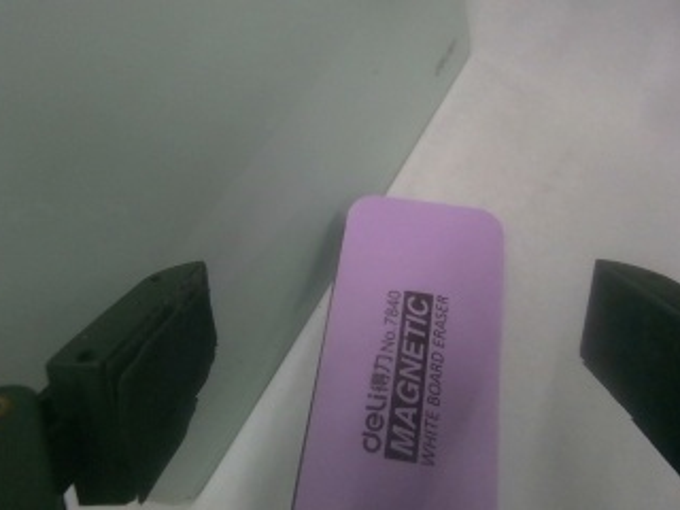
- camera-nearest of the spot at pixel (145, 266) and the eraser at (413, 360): The spot at pixel (145, 266)
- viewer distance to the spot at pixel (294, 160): 0.136 metres
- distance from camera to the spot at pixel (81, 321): 0.082 metres
